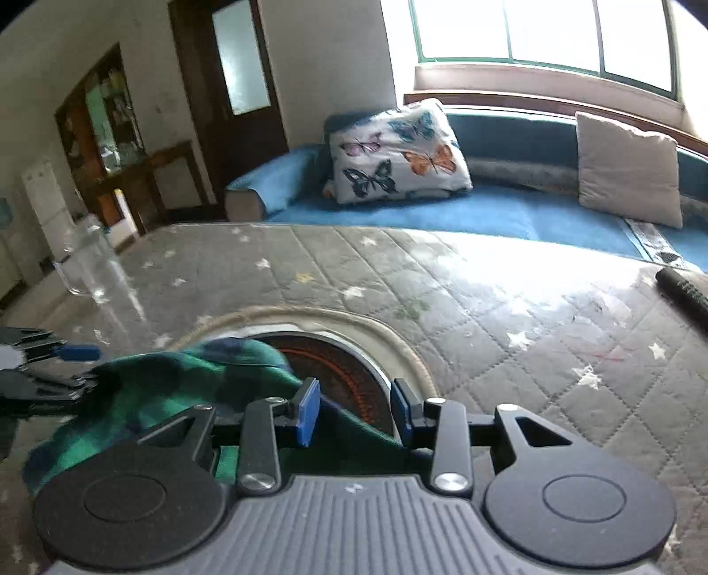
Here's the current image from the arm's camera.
Depth to the surface at (192, 155), please. Answer in meters. Roughly is fine. Leave out the unit.
Answer:
2.3
How far does the surface at (475, 169) lie from the point of view of this shot in meters? Roughly is fine. Leave out the unit.
Answer:
1.4
Range to the surface at (180, 174) in meters? Roughly is fine. Leave out the unit.
Answer:
2.4
the depth at the surface at (495, 146) in meters? Roughly is fine. Leave out the unit.
Answer:
1.3
For the log: distance between the surface at (192, 155) and the surface at (495, 146) in meters? Roughly is fine. Leave out the unit.
Answer:
2.3
How far would I have to move to get from the surface at (133, 502) to the surface at (436, 375) in a straight line in meters? Roughly is fine. Leave out the unit.
Answer:
0.2
Between the surface at (133, 502) and the surface at (504, 368), which is further from where the shot was taken?
Answer:
surface at (504, 368)
